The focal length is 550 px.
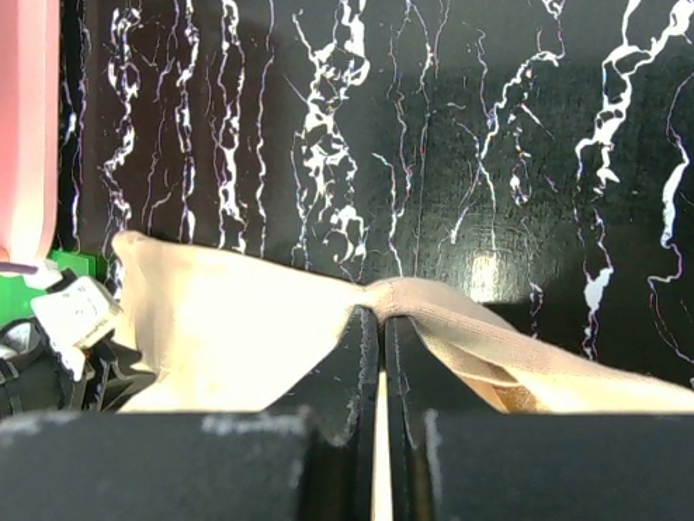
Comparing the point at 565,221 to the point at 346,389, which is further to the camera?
the point at 565,221

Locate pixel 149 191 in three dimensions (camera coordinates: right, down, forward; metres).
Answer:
(-0.198, -0.070, 0.567)

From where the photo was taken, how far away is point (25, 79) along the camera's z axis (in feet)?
2.060

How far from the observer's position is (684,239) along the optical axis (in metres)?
0.296

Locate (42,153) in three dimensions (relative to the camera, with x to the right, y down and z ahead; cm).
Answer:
(-33.3, -11.7, 62.2)

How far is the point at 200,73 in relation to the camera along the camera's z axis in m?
0.511

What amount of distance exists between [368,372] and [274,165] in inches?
15.36

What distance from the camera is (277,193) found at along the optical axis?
1.536ft

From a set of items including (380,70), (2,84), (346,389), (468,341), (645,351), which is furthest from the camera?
(2,84)

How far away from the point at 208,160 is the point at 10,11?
1.104 ft

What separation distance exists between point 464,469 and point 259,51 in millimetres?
482

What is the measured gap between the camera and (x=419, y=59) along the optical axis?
0.382m

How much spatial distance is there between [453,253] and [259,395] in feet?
0.770

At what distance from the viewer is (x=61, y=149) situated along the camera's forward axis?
2.140 feet

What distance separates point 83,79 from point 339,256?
0.388m

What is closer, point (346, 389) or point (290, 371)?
point (346, 389)

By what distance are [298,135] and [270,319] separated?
0.529 feet

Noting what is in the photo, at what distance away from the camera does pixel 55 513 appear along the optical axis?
32 mm

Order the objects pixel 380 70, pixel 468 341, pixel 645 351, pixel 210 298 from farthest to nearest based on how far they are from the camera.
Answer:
1. pixel 210 298
2. pixel 380 70
3. pixel 645 351
4. pixel 468 341

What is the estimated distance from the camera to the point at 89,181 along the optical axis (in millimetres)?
625

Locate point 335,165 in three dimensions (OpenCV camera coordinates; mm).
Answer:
(-9, -75, 431)

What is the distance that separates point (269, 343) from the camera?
495 millimetres

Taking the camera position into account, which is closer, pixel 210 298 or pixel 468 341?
pixel 468 341
